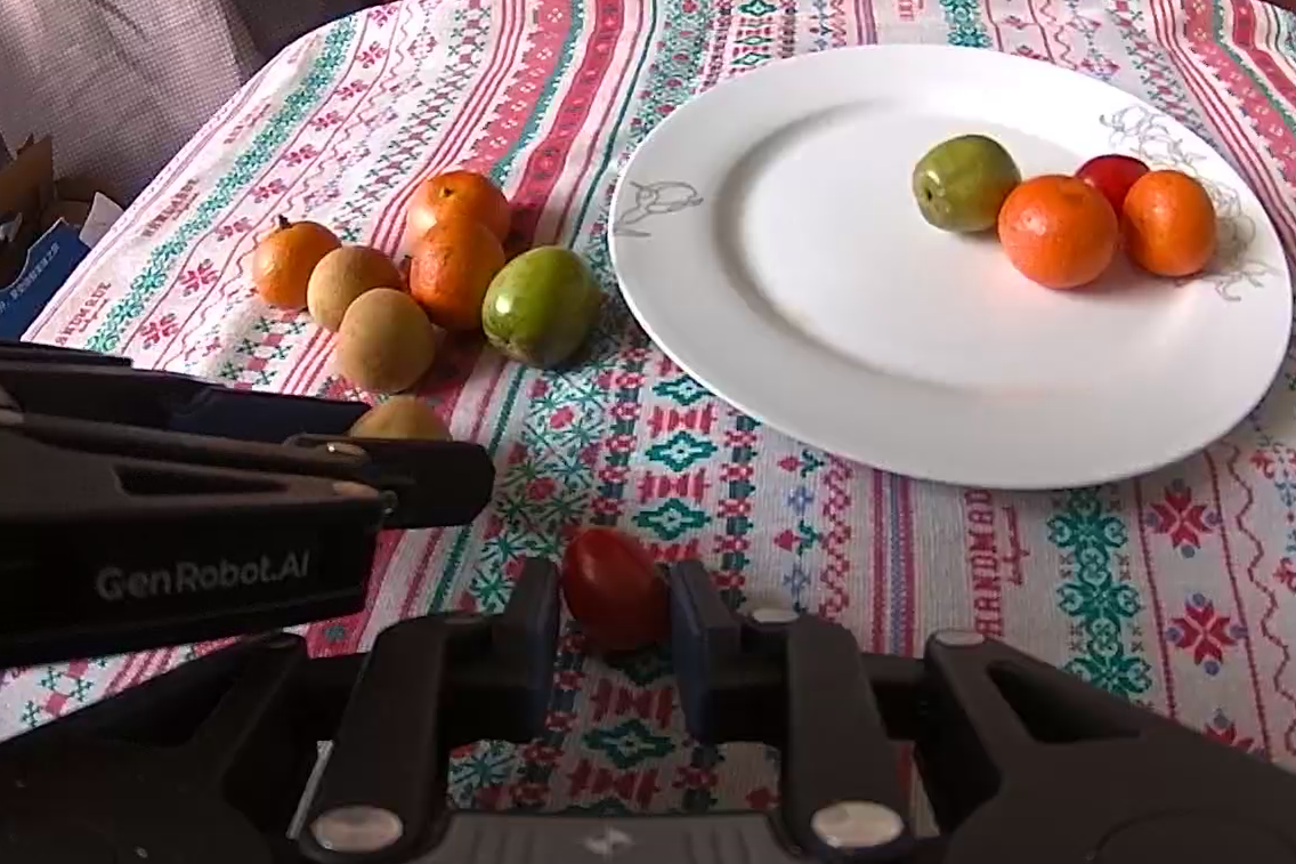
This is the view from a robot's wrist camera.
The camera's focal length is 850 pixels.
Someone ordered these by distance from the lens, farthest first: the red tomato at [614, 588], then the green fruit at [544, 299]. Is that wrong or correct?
wrong
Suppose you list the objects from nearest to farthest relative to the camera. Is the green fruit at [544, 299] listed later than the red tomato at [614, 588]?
yes
